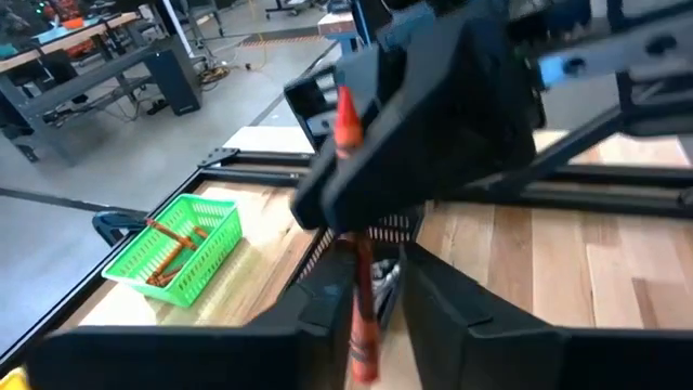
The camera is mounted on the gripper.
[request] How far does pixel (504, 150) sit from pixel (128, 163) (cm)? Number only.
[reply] 322.8
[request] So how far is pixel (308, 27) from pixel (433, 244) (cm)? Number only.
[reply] 482.1
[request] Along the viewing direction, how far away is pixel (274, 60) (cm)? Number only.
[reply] 402.1
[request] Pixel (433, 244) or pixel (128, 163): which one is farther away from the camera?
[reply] pixel (128, 163)
